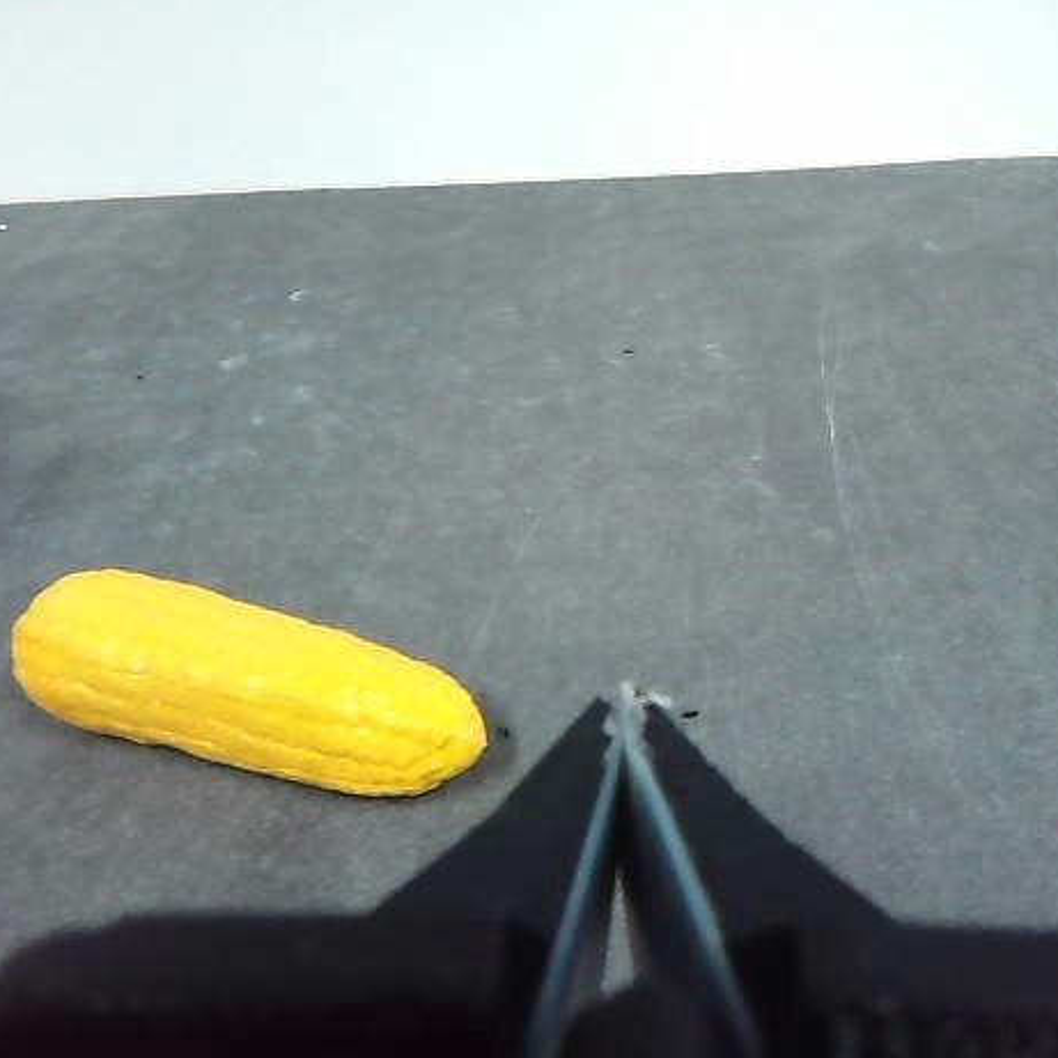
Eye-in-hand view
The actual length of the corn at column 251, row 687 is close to 13.3 cm.
